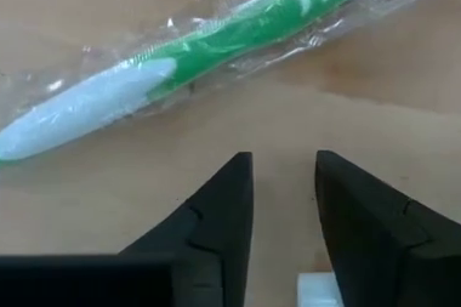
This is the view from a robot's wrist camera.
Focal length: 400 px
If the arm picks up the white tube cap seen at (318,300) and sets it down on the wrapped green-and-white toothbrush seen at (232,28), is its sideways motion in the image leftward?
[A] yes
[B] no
A
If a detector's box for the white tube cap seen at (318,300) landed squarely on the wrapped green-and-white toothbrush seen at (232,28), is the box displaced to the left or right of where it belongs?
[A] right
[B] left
B
